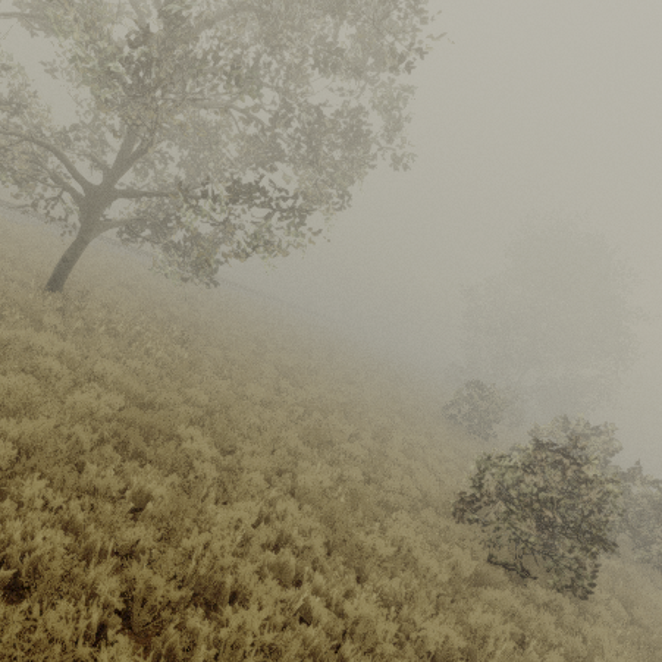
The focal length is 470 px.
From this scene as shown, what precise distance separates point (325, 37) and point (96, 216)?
8399 millimetres

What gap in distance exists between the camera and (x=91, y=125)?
15.4m

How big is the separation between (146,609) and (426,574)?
487 centimetres

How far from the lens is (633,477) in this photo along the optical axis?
53.6 ft

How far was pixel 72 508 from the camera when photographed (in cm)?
555

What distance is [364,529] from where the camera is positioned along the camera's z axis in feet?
30.1

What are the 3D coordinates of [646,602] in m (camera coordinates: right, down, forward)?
(6.81, 5.80, 11.44)

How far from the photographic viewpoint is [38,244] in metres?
20.3

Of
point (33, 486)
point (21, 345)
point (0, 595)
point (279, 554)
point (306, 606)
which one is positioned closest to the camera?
point (0, 595)

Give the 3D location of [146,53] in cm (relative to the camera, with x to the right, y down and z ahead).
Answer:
(-393, -588, 912)

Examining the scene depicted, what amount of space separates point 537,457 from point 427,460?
4.91 metres

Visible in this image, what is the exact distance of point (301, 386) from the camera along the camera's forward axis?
1722 centimetres

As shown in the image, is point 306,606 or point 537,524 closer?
point 306,606

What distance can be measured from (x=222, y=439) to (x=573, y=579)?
736cm

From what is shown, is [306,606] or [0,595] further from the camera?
[306,606]

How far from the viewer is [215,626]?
5.03 meters

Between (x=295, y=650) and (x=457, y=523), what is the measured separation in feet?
23.1

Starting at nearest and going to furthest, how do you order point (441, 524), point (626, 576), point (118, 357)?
point (441, 524) → point (118, 357) → point (626, 576)

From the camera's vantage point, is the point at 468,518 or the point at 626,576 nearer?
the point at 468,518

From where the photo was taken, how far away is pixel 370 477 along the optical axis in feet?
39.1

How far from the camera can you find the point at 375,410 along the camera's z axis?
1921 centimetres
